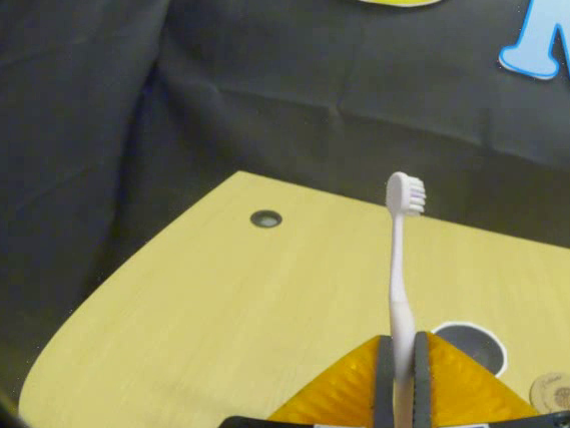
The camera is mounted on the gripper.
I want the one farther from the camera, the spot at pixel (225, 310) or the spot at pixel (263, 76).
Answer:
The spot at pixel (263, 76)
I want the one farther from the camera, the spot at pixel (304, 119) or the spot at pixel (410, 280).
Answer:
The spot at pixel (304, 119)
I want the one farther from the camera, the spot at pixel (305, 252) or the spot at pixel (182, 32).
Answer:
The spot at pixel (182, 32)
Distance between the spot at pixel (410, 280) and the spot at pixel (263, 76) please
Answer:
Approximately 0.524 m
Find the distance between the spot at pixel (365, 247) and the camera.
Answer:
Approximately 0.516 m
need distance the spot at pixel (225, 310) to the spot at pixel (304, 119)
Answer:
Approximately 0.436 m
